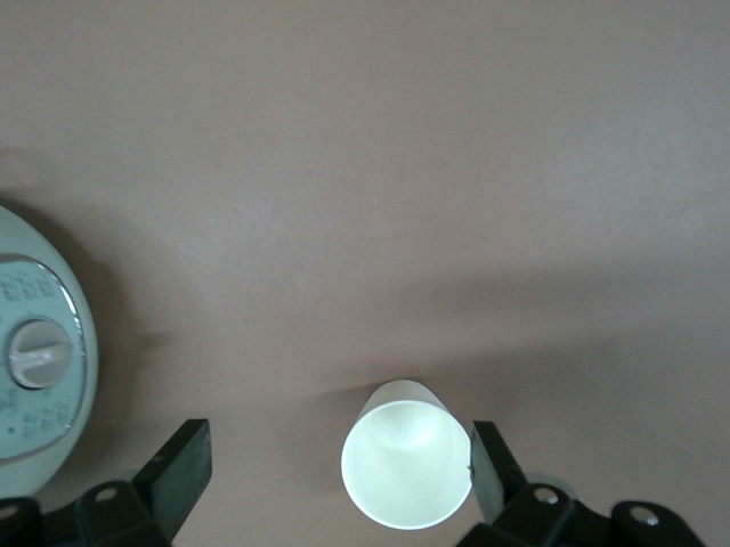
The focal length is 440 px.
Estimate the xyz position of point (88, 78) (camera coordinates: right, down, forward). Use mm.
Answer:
(-214, -153, 334)

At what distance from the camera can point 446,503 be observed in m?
0.256

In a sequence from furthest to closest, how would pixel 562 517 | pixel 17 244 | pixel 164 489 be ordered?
pixel 17 244 > pixel 164 489 > pixel 562 517

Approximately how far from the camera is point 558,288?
328mm

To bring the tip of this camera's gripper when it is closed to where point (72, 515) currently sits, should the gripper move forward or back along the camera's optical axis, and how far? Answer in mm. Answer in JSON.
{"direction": "back", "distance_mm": 62}

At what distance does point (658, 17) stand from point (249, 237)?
1.116ft

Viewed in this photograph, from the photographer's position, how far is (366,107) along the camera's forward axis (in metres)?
0.328

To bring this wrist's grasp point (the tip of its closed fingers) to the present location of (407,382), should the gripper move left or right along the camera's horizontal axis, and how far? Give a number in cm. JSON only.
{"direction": "right", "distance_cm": 3.9}

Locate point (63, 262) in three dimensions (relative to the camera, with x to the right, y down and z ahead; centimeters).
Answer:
(-21.6, -1.1, 31.0)

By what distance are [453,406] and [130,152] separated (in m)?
0.313

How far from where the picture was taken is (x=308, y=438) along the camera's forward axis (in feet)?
1.112

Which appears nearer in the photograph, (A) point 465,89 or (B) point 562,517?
(B) point 562,517

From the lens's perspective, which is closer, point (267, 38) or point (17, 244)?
point (17, 244)

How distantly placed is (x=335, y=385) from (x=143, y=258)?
17.8cm

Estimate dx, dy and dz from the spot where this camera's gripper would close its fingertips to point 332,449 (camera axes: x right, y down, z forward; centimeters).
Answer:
(-1.7, 6.9, 17.4)

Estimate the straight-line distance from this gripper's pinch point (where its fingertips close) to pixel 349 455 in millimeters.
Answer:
111

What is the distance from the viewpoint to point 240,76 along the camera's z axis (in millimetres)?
330

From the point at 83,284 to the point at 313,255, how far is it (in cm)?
18.1

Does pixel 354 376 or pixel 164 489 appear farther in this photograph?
pixel 354 376

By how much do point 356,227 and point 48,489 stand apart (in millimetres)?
319

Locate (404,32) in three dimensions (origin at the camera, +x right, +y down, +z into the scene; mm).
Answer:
(26, -182, 325)

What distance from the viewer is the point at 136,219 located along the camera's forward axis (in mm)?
337

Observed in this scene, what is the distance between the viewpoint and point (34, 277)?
271 mm

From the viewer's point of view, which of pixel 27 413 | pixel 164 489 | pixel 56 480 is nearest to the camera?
pixel 164 489

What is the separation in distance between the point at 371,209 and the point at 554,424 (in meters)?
0.213

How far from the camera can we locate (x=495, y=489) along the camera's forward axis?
0.118 metres

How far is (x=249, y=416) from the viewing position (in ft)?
1.115
